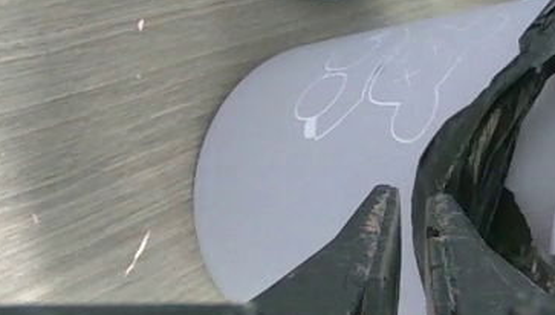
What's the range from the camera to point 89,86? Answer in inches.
14.3 inches.
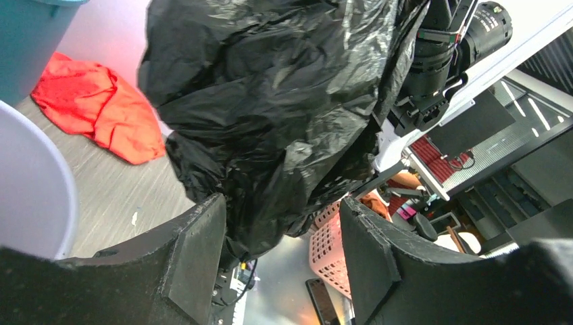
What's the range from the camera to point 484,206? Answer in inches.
144.5 inches.
